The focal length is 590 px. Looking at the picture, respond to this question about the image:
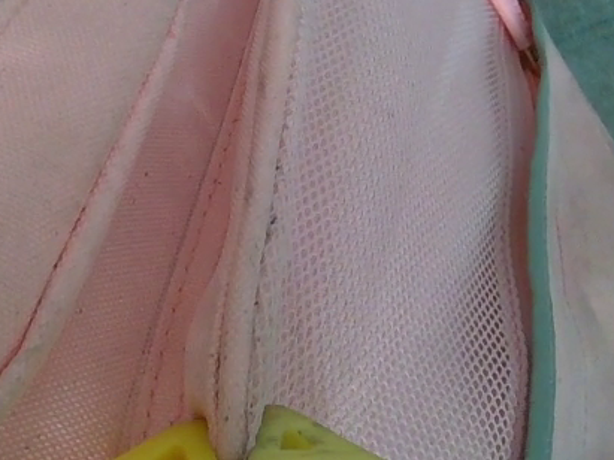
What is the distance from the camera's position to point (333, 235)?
0.380ft

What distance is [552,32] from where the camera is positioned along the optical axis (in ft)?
1.498

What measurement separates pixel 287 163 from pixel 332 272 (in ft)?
0.075

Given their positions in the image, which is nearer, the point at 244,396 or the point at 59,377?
the point at 244,396

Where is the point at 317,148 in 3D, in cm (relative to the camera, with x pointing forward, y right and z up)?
(11.6, 0.2, 1.6)

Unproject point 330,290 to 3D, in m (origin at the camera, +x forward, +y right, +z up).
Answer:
(0.113, 0.004, -0.011)

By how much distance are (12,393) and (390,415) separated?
73 mm

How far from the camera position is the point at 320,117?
0.390 ft

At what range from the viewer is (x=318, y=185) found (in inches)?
4.52

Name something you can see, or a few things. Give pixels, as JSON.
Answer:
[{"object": "pink mesh panel", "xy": [392, 244]}]

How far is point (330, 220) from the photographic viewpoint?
0.116 metres

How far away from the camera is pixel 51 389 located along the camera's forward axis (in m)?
0.113

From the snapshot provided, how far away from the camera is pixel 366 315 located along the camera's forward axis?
0.119m

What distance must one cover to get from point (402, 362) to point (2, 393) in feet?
0.260

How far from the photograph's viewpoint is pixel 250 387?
0.279 feet
